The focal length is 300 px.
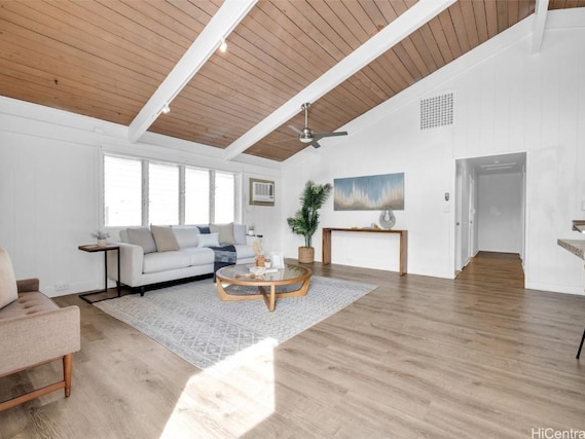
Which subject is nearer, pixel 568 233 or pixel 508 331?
pixel 508 331

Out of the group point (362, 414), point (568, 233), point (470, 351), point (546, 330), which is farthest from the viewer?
point (568, 233)

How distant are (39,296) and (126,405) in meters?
1.28

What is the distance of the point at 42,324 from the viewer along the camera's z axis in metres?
1.64

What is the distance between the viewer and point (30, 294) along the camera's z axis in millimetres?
2353

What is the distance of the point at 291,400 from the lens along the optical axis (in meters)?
1.81

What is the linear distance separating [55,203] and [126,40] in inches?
92.7

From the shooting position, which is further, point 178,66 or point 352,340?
point 178,66

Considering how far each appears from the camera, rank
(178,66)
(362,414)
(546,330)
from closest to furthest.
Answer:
1. (362,414)
2. (546,330)
3. (178,66)

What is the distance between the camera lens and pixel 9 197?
3572mm

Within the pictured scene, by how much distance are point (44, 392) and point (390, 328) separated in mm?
2692

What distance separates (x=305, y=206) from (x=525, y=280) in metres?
4.15

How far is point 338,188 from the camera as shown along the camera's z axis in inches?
262

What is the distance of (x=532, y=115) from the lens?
454 centimetres

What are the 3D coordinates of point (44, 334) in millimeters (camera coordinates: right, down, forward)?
(-1397, 648, 1654)

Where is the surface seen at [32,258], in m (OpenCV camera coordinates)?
(-3.34, 0.50, 3.77)

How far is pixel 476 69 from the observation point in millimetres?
4967

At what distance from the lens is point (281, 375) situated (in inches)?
81.8

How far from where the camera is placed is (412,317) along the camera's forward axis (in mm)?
3267

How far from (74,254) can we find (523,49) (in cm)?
728

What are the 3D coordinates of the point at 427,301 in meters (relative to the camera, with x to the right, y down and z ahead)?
(1.72, 1.05, 3.85)

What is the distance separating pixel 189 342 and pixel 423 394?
72.5 inches

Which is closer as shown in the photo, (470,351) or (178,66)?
(470,351)
